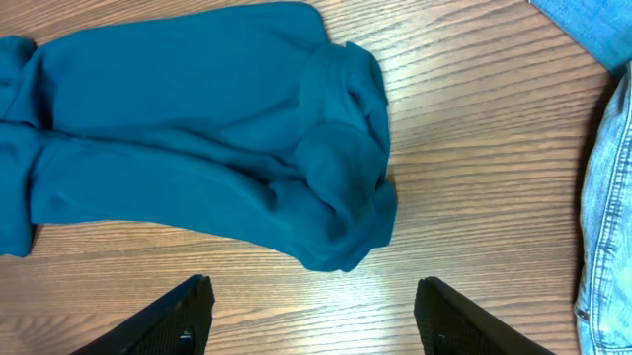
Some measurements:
* **jaw alignment to the blue cloth at pixel x=595, y=20:** 22.8 centimetres to the right, then 7.9 centimetres up
